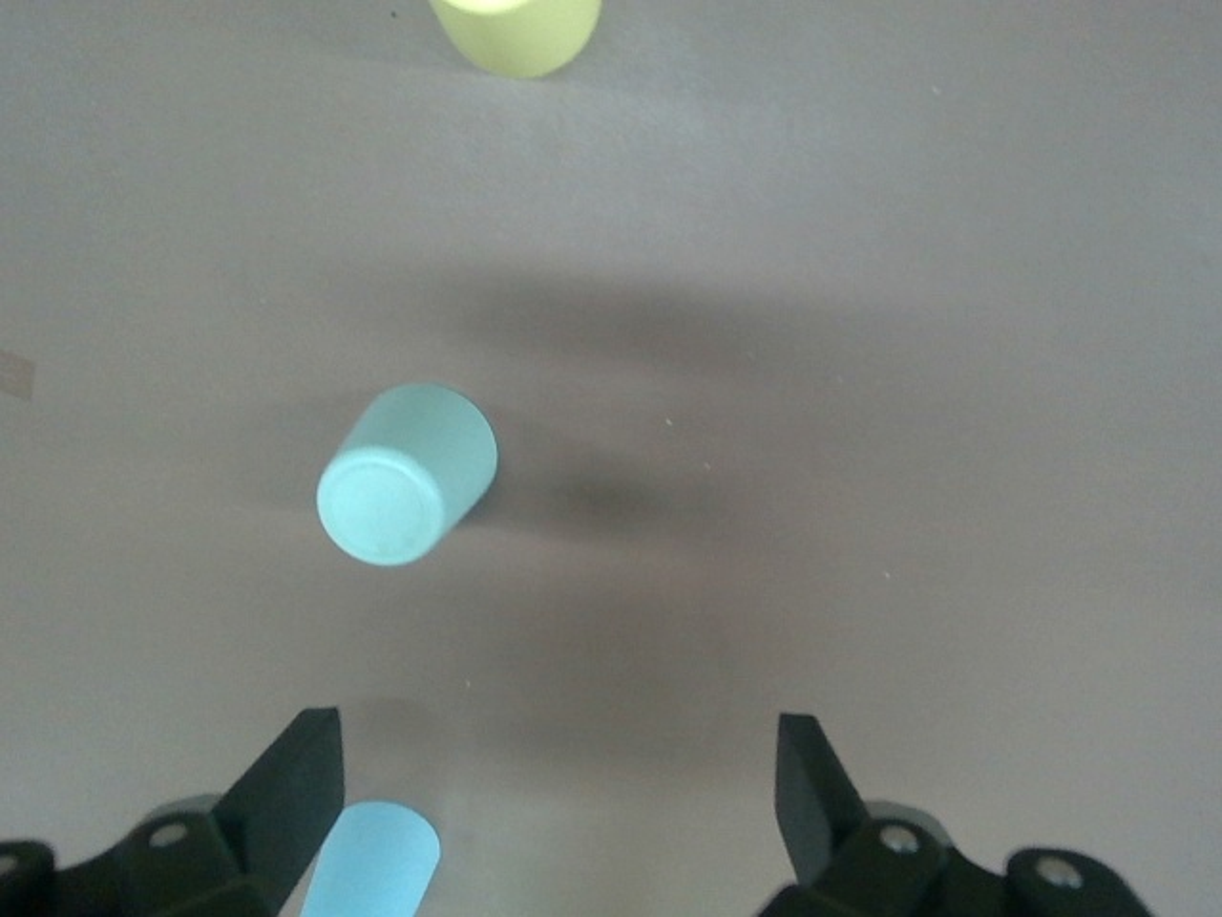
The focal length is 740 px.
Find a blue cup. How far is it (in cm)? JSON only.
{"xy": [413, 467], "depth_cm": 31.4}
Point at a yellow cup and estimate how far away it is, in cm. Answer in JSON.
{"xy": [524, 39], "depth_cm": 29.1}
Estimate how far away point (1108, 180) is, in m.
0.347
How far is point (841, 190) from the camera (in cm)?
35.1
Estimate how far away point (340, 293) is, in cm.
37.1
